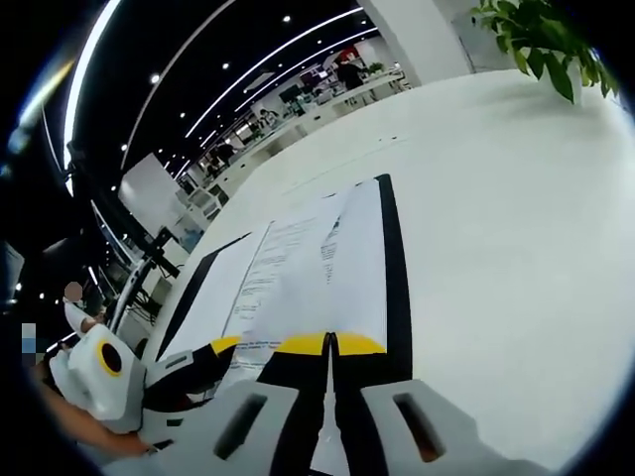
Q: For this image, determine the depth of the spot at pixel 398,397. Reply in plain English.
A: It's 5.3 cm away.
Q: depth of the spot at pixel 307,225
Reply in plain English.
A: About 26.6 cm.
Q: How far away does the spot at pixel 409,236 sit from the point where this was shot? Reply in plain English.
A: Roughly 17.4 cm.
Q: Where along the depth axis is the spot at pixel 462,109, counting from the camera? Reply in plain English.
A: About 29.7 cm from the camera.
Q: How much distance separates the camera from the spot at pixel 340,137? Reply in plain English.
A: It's about 54.8 cm away.
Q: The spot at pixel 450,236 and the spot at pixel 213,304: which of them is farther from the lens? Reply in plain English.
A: I think the spot at pixel 213,304.
